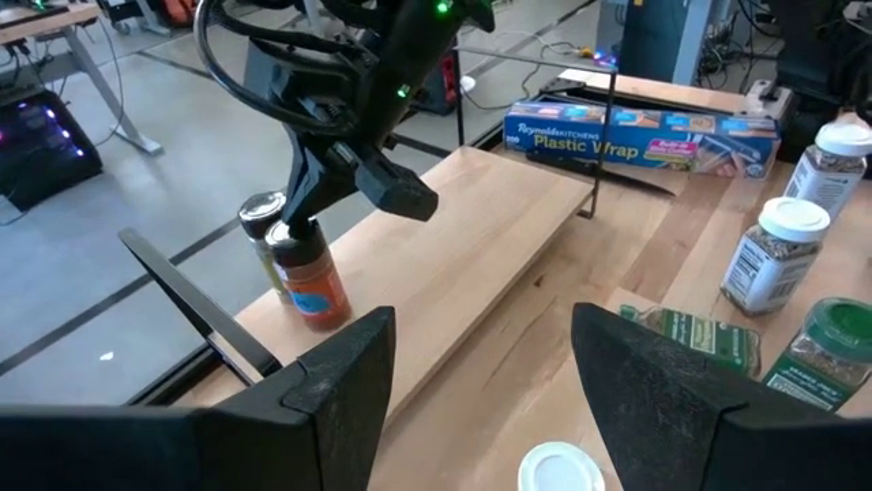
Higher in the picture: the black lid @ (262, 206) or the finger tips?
The black lid @ (262, 206)
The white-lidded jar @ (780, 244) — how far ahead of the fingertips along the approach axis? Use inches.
About 9.7 inches
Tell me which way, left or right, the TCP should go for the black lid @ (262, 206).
Left
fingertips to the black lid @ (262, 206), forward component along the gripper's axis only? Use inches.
About 10.6 inches
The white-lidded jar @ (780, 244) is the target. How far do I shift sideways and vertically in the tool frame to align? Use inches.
10.7 inches to the right, then 2.6 inches down
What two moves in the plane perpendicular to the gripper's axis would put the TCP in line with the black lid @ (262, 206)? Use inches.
6.4 inches to the left, then 1.5 inches down
